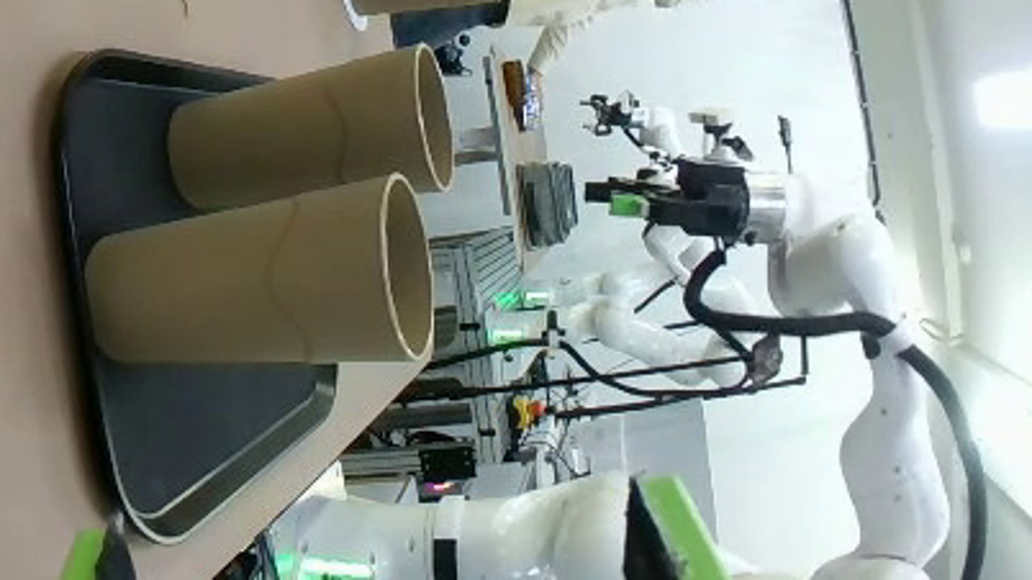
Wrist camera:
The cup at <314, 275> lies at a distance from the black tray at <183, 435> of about 184 millimeters.
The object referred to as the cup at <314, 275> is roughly 165 millimeters long.
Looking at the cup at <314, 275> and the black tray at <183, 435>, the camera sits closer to the cup.
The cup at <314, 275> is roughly 71 millimeters across.
